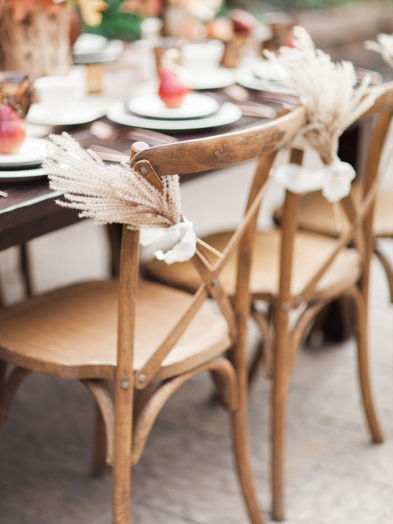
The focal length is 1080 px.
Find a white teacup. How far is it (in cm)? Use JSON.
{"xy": [60, 91], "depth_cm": 227.0}
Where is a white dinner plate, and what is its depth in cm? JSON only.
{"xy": [175, 125], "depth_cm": 217.3}
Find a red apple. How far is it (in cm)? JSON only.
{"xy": [171, 88], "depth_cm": 227.3}
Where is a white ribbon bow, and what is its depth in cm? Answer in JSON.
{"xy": [318, 179], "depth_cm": 207.1}
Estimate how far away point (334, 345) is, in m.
2.987
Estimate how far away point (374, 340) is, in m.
2.993
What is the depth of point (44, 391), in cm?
275.5
